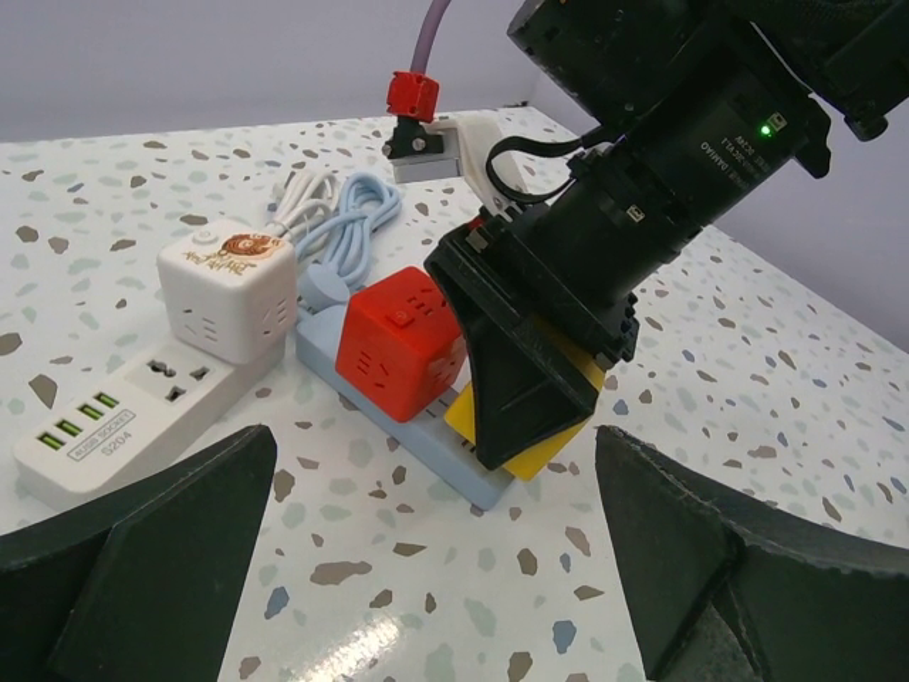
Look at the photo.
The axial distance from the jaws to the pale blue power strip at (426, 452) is 96 mm.
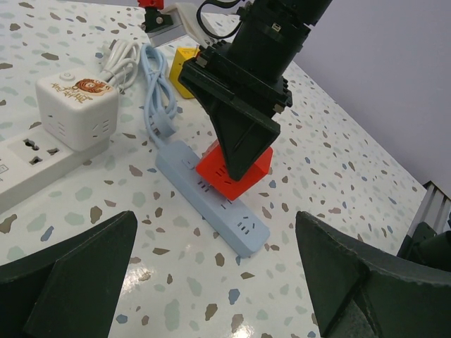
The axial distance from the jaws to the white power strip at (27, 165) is 97 mm.
